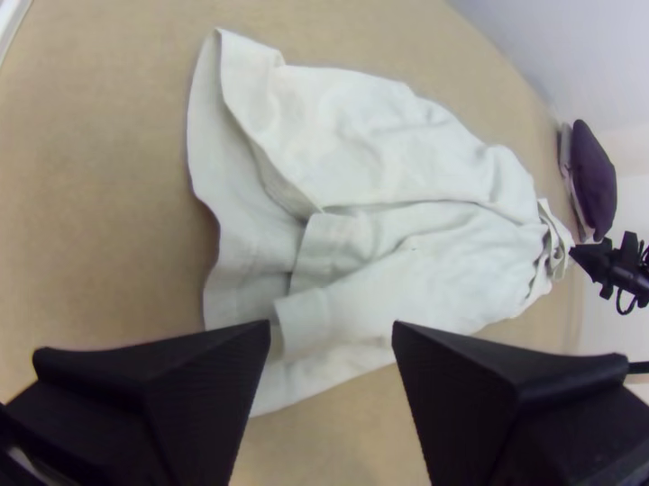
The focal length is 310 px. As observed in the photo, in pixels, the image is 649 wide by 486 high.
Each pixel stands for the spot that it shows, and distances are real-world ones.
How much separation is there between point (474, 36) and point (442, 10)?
83 mm

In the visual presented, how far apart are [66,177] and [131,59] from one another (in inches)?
2.77

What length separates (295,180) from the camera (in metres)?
0.16

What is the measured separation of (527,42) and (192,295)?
79.7 cm

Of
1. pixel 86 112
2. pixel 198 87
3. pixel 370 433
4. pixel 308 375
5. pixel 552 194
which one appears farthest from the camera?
pixel 552 194

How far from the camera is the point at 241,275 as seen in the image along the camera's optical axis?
15.0 cm

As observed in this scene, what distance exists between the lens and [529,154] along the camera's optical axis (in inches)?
16.48

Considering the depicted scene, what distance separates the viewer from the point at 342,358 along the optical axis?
0.18 meters

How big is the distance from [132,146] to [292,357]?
135 mm

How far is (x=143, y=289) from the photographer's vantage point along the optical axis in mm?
126

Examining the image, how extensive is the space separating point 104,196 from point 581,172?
0.78 m

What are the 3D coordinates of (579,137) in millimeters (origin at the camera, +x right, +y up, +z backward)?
(584, 249, -505)

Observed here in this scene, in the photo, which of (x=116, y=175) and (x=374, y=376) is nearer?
(x=116, y=175)

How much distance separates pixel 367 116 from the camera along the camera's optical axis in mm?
188

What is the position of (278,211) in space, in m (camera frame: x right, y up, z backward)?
(-0.024, 0.017, -0.160)

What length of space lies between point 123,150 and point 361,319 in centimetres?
15.5

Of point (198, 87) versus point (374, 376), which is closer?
point (198, 87)

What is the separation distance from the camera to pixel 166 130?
0.437 ft

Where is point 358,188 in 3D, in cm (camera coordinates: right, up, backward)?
(2.0, 3.2, -17.9)

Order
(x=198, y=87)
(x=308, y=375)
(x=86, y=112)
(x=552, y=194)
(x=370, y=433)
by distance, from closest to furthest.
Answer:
(x=86, y=112) < (x=198, y=87) < (x=308, y=375) < (x=370, y=433) < (x=552, y=194)

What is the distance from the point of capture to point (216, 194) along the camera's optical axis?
14.5 cm

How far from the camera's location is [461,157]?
9.31 inches

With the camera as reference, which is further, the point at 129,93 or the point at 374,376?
the point at 374,376
